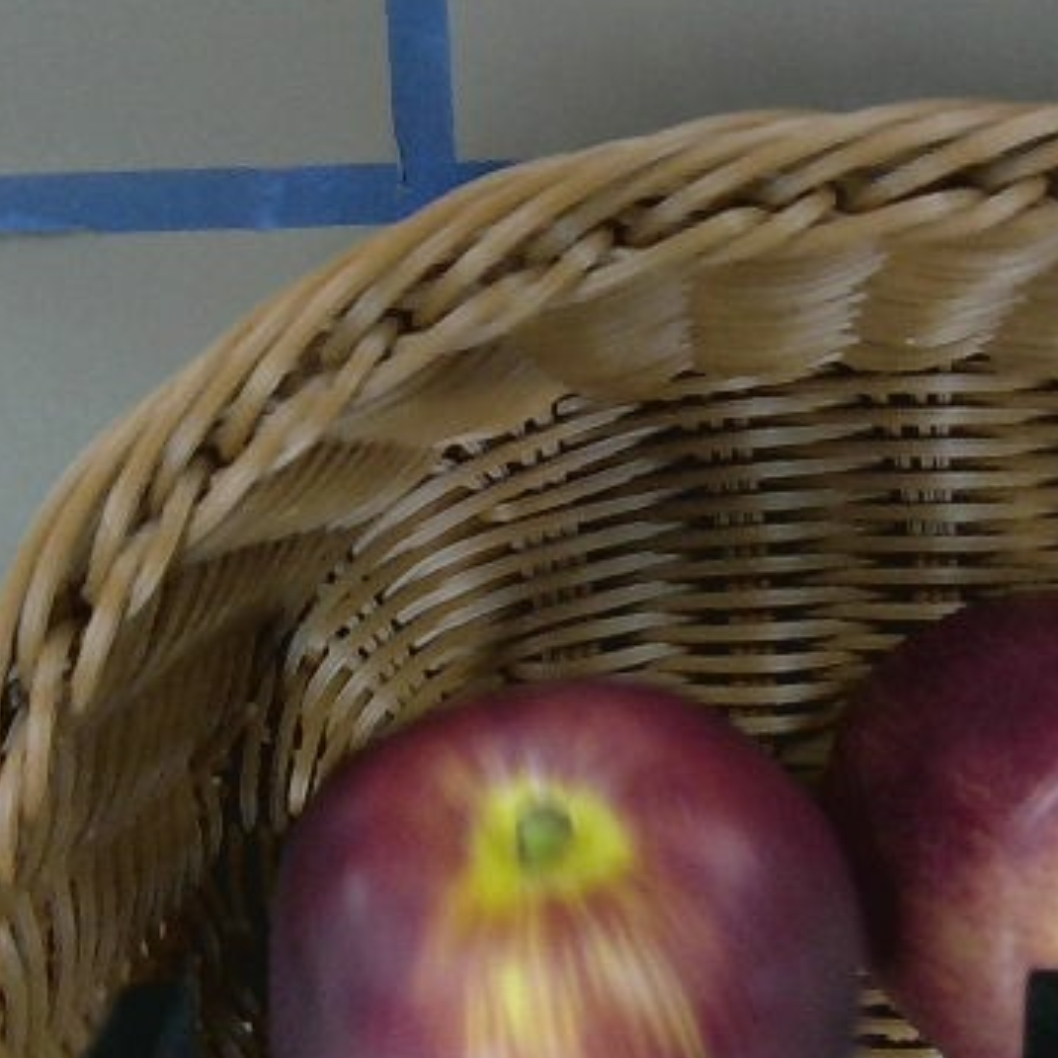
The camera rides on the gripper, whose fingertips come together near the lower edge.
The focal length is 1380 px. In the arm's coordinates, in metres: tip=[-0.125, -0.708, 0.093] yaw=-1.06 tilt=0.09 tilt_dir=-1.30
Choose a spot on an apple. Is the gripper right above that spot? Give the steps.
Apple: at (567, 914)
Going straight down, the gripper lands at: (595, 995)
Offset right in the image: about -0.003 m
Offset up in the image: about 0.009 m
Image right, in the arm's axes = (cos(yaw), sin(yaw)) = (cos(-1.06), sin(-1.06)) = (0.489, -0.872)
Image up, in the arm's axes = (-sin(yaw), cos(yaw)) = (0.872, 0.489)
Move = offset right * image right + offset up * image up = -0.003 * (0.489, -0.872) + 0.009 * (0.872, 0.489) = (0.006, 0.007) m
Target = tip + move = (-0.125, -0.708) + (0.006, 0.007) = (-0.119, -0.701) m
Distance to move = sqrt(0.006^2 + 0.007^2) = 0.009 m
Lined up (within 0.02 m)? 0.009 < 0.02, so yes
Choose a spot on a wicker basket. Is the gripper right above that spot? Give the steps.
Wicker basket: at (691, 407)
Going straight down, the gripper lands at: (595, 995)
Offset right in the image: about 0.028 m
Offset up in the image: about 0.066 m
Image right, in the arm's axes = (cos(yaw), sin(yaw)) = (cos(-1.06), sin(-1.06)) = (0.489, -0.872)
Image up, in the arm's axes = (-sin(yaw), cos(yaw)) = (0.872, 0.489)
Move = offset right * image right + offset up * image up = 0.028 * (0.489, -0.872) + 0.066 * (0.872, 0.489) = (0.071, 0.008) m
Target = tip + move = (-0.125, -0.708) + (0.071, 0.008) = (-0.054, -0.700) m
Distance to move = sqrt(0.071^2 + 0.008^2) = 0.071 m
Lined up (within 0.02 m)? 0.071 >= 0.02, so no
